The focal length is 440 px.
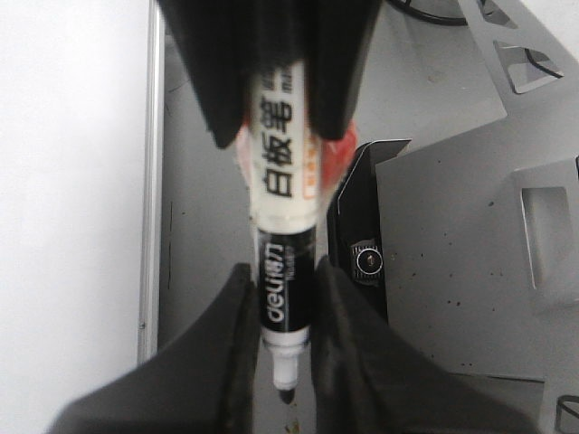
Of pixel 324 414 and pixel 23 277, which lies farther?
pixel 23 277

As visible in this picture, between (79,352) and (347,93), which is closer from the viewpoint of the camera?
(347,93)

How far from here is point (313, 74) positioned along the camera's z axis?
0.258 ft

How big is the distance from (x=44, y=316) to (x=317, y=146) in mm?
277

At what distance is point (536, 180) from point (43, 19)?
1.314 ft

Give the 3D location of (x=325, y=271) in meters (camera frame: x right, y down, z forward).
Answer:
(0.009, 0.019, 0.114)

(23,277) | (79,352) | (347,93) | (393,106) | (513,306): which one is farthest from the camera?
(393,106)

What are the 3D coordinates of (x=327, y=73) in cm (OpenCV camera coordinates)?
(0.6, -2.1, 7.6)

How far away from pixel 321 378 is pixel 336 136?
5.5cm

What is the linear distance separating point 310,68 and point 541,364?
1.629ft

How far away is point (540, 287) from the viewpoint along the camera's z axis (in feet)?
1.462

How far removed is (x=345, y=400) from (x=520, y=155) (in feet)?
1.626

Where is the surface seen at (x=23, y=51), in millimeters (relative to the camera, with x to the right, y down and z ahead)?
(-177, -97, 298)

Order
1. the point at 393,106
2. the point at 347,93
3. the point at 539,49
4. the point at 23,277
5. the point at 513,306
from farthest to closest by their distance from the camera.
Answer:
the point at 393,106 > the point at 513,306 > the point at 539,49 > the point at 23,277 > the point at 347,93

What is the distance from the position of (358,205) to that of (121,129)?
2.030ft

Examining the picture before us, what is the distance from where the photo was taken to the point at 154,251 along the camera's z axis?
0.369m

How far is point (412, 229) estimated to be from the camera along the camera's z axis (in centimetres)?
72.0

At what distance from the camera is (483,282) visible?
1.796ft

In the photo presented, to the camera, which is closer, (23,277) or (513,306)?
(23,277)

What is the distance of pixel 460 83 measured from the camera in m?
1.180

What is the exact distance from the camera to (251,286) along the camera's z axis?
111 millimetres

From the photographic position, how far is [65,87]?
322mm

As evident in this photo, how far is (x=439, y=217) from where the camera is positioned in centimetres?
64.7
